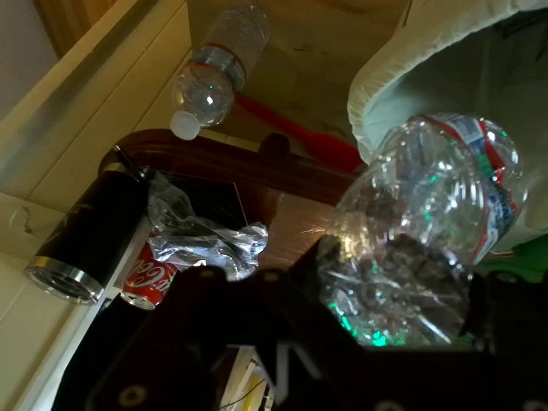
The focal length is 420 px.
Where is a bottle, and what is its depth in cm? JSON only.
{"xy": [212, 77], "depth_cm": 41.8}
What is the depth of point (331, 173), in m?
0.515
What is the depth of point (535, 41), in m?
0.394
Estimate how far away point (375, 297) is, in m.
0.136
